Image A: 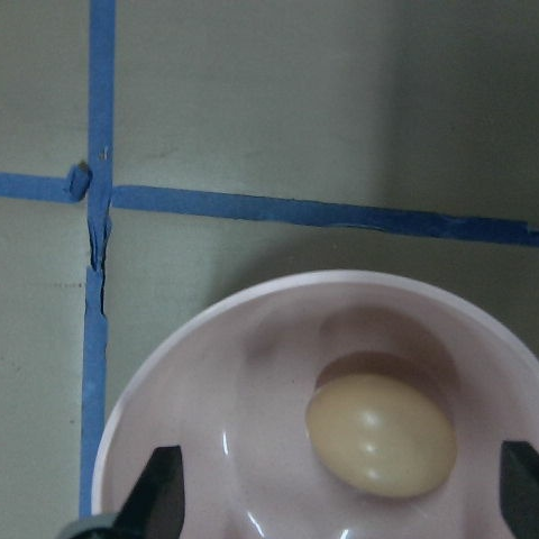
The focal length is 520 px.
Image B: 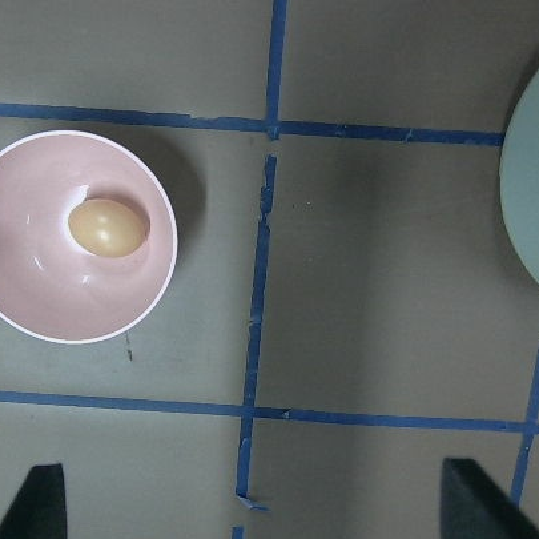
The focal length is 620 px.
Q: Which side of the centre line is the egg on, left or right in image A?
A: right
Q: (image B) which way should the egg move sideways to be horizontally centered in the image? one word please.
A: right
